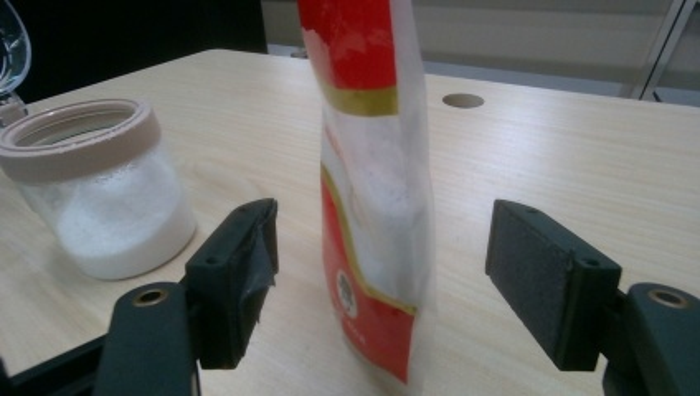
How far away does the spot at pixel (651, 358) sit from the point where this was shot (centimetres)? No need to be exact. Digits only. 5
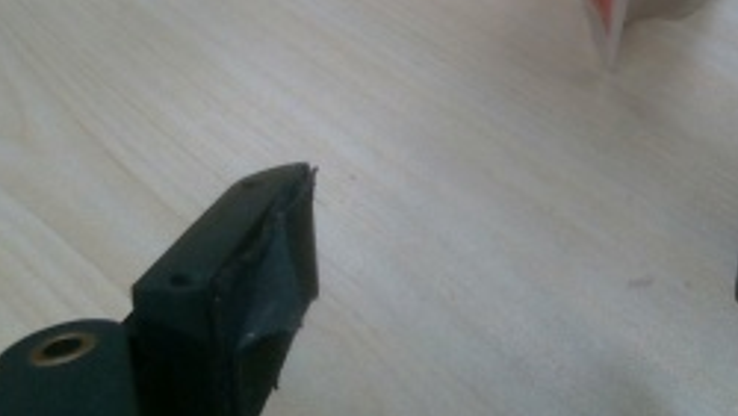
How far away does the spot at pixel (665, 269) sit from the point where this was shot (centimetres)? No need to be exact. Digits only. 13
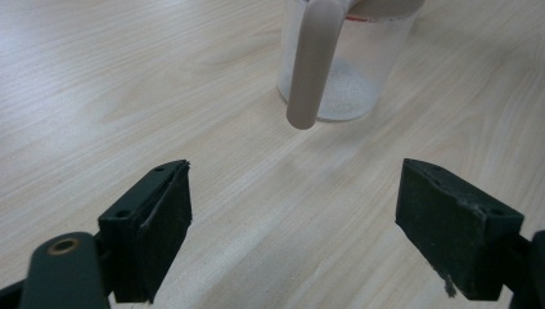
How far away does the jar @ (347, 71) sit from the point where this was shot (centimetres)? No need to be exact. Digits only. 17
